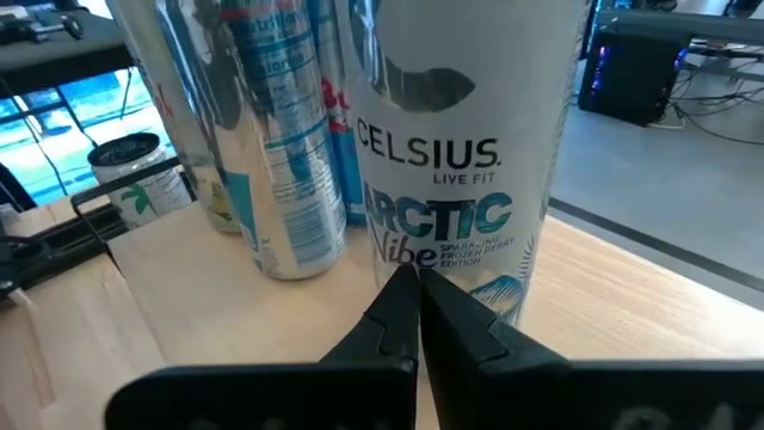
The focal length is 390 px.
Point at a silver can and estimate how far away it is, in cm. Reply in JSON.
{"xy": [240, 42], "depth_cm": 12.8}
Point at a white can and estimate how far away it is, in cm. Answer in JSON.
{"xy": [460, 72], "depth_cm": 7.4}
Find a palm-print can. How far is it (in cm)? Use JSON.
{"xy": [155, 196], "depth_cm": 32.1}
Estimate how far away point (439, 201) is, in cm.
9.3
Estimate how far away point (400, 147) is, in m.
0.089
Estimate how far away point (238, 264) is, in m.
0.209
